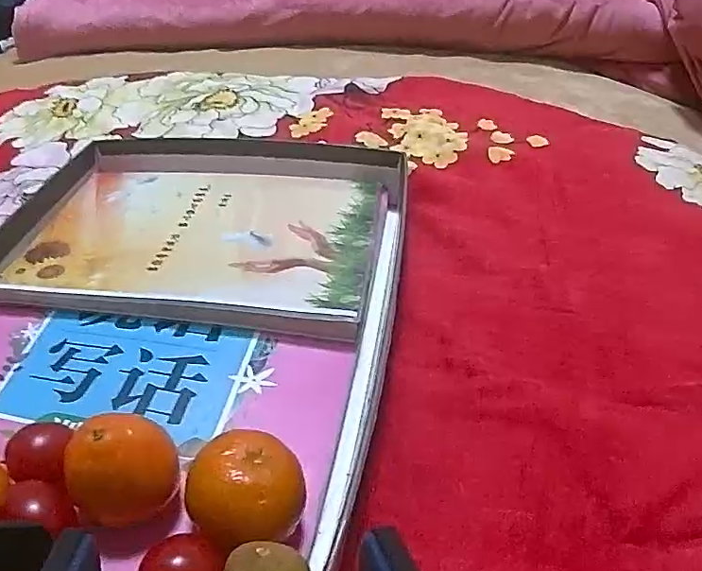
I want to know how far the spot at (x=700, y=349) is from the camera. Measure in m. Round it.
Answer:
Around 0.26 meters.
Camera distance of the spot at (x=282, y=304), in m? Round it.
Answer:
Around 0.27 meters.
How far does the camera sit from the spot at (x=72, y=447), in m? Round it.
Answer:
Around 0.17 meters.
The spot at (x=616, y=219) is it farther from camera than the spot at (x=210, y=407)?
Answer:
Yes.
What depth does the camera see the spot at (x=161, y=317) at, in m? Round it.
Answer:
Around 0.28 meters.
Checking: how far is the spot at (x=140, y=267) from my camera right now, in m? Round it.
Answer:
Around 0.30 meters.
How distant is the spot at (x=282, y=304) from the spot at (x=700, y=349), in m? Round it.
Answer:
Around 0.22 meters.
